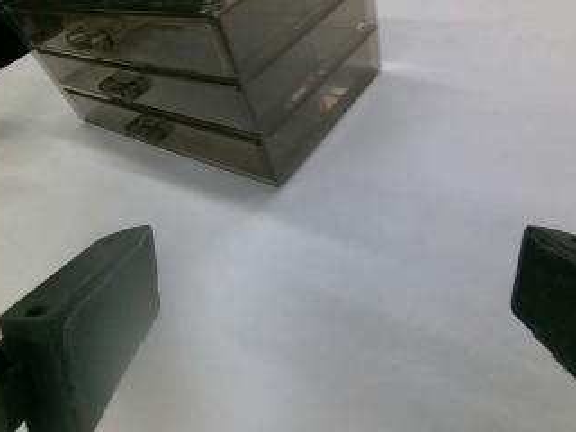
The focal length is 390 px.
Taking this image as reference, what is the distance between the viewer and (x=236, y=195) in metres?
0.24

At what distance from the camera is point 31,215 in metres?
0.28

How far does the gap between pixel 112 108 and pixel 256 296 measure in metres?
0.20

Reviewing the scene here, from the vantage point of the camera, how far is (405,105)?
0.834ft

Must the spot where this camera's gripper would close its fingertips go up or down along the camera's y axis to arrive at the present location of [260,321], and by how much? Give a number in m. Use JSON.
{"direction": "down", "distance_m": 0.040}

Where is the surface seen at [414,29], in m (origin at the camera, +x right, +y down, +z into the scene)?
(0.104, -0.152, 0.316)

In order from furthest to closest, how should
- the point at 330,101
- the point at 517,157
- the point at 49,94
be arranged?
the point at 49,94 > the point at 330,101 > the point at 517,157

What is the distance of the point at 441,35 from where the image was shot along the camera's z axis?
0.30m

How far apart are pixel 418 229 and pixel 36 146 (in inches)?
13.15

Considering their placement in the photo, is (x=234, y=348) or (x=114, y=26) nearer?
(x=234, y=348)

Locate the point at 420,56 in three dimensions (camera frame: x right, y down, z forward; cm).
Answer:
(9.9, -11.8, 28.7)

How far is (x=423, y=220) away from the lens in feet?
0.63

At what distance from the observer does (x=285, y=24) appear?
0.644ft

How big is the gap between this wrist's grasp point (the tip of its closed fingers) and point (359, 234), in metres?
0.09

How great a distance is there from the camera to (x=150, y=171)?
0.917 feet

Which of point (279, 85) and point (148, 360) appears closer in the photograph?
point (148, 360)

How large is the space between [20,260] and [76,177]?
7.6cm

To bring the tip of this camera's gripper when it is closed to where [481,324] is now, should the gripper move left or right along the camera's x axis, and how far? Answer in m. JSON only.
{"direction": "right", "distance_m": 0.066}

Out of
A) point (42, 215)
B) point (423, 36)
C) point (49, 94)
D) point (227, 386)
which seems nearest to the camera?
point (227, 386)

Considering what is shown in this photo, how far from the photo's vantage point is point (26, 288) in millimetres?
234

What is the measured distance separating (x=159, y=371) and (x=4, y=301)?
123 mm

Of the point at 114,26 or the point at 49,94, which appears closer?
the point at 114,26

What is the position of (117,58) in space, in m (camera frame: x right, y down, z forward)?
(-0.101, -0.093, 0.233)

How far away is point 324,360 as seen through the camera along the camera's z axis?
0.16m

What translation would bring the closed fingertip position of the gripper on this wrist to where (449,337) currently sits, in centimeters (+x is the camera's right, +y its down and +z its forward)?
(5.2, 4.0, 4.1)

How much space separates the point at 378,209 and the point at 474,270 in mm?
56

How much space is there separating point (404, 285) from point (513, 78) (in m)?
0.17
